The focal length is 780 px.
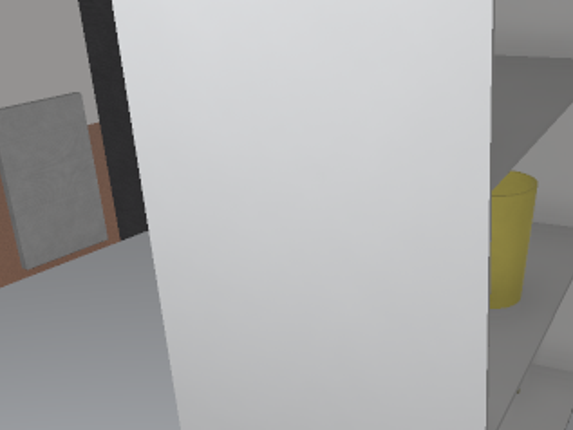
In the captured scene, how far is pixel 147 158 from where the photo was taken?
1.841ft

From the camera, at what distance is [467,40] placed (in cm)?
41.2

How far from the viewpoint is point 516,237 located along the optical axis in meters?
0.647

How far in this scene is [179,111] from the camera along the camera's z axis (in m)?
0.531

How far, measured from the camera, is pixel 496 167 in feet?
1.525

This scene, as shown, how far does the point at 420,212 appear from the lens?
46.3 centimetres

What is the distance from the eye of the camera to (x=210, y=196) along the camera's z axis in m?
0.544

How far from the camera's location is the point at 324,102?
47.1 centimetres

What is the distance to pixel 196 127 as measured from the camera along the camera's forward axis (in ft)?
1.736
